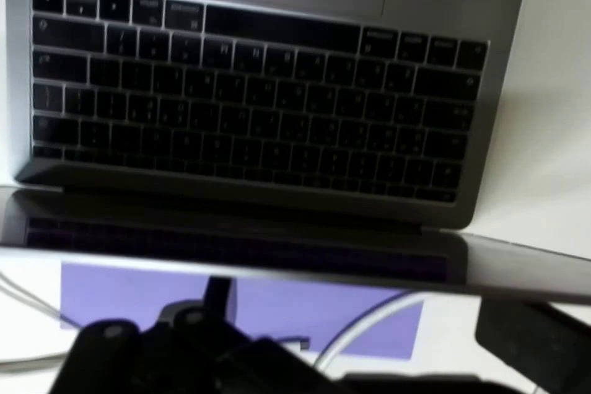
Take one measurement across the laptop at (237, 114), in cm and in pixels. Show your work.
True span ≈ 30.0 cm
Endpoints: (10, 114), (495, 114)
Apparent span = 495 − 10 = 485 px
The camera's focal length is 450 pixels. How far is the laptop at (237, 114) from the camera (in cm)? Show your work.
Distance from the camera = focal length × true span ÷ apparent span = 450 × 30.0 ÷ 485 = 27.8 cm
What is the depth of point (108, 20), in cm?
26.4
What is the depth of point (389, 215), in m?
0.301
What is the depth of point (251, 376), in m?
0.087
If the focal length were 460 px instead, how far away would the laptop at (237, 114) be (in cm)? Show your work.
Distance from the camera = focal length × true span ÷ apparent span = 460 × 30.0 ÷ 485 = 28.5 cm
